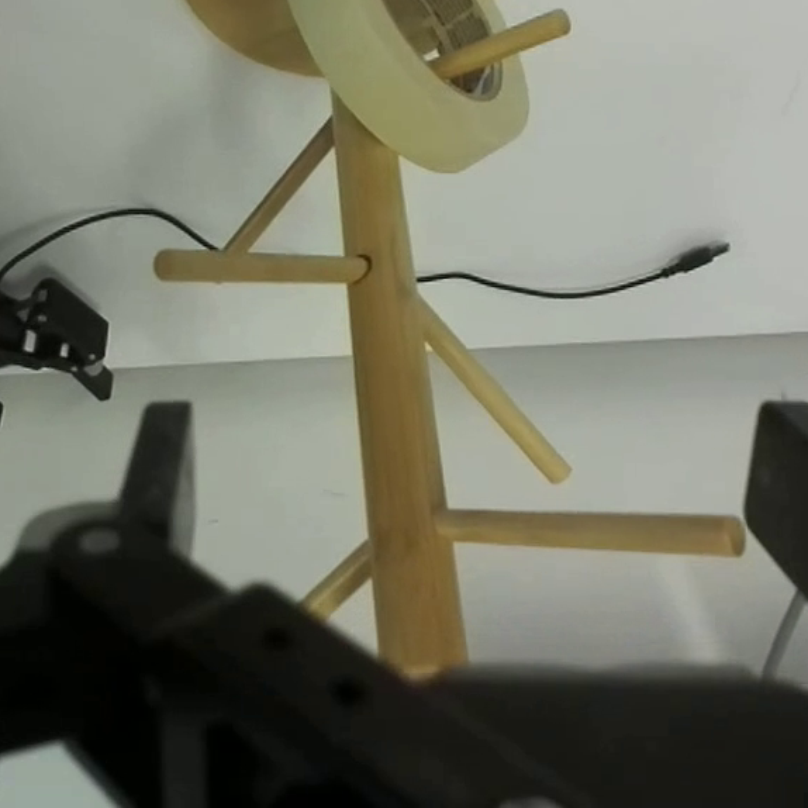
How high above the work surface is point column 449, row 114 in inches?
6.6

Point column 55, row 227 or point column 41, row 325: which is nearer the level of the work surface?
point column 55, row 227

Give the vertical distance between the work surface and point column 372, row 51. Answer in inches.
6.6

